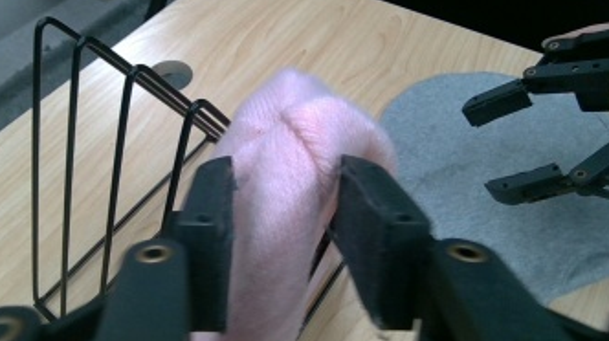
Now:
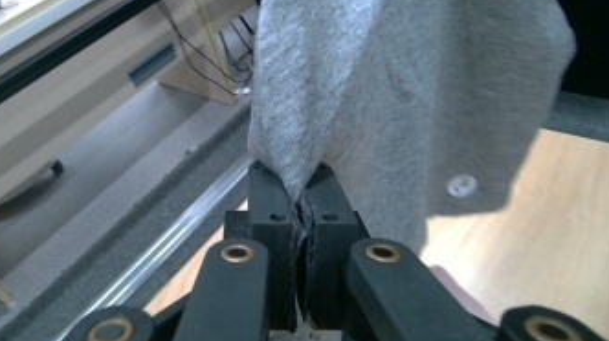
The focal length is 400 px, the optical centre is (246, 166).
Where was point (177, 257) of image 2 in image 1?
hidden
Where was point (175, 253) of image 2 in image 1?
hidden
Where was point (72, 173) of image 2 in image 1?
out of view
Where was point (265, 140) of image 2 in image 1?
moved
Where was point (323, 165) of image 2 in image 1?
moved
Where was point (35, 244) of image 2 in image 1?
out of view
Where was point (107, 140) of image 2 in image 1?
out of view
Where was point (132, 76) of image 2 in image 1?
out of view
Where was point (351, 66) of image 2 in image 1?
out of view
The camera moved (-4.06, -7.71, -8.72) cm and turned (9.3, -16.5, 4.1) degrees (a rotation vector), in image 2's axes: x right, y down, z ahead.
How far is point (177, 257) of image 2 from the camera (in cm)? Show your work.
Match in image 1: hidden, so can't triangulate
Depth ≈ 127.7 cm
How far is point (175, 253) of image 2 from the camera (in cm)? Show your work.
Match in image 1: hidden, so can't triangulate
Depth ≈ 128.8 cm
